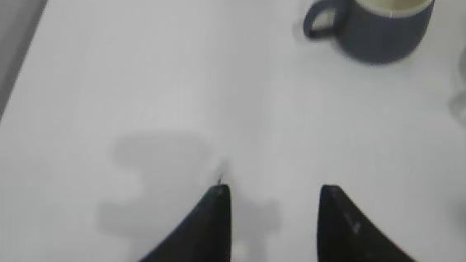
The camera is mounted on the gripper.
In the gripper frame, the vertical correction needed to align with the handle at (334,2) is 0.031 m up.
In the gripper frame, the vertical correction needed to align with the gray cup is 0.002 m up.
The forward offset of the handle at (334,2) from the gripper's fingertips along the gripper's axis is 0.284 m.
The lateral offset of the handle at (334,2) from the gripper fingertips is 0.060 m right.
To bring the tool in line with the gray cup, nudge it right.
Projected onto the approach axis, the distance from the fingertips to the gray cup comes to 0.266 m.
